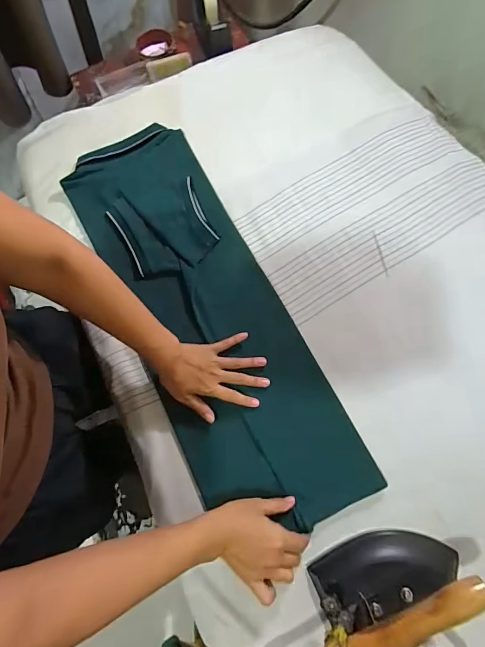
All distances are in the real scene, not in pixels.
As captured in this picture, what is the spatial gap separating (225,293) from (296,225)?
0.18 meters

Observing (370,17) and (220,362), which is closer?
(220,362)

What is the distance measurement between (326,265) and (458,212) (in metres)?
0.24

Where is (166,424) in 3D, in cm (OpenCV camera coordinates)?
(-12.3, 15.9, 57.5)

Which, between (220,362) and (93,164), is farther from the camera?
(93,164)

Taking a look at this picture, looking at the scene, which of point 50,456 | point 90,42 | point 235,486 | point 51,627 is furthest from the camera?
point 90,42

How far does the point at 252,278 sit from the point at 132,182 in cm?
29.6

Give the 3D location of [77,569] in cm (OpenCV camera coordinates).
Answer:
(-17.0, 24.9, 37.3)

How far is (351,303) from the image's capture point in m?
0.61

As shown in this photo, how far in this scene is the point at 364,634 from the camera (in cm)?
43.1

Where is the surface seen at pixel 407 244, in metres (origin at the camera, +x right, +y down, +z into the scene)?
(0.277, -0.137, 0.620)

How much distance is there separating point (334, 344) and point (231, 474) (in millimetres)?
262

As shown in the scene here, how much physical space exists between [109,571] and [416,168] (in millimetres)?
762

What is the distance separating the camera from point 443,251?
605mm

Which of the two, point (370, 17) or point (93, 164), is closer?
point (93, 164)

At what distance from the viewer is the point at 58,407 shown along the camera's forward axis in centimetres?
43.2

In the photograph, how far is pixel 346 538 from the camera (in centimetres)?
54.4

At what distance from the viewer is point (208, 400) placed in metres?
0.58

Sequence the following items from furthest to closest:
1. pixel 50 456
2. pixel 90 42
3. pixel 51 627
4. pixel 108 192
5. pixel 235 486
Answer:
1. pixel 90 42
2. pixel 108 192
3. pixel 235 486
4. pixel 50 456
5. pixel 51 627

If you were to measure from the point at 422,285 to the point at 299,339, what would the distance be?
21.1 centimetres

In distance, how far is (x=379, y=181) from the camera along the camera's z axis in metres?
0.66

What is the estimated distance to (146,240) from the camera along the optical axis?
0.64m

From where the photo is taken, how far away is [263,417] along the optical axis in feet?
1.93
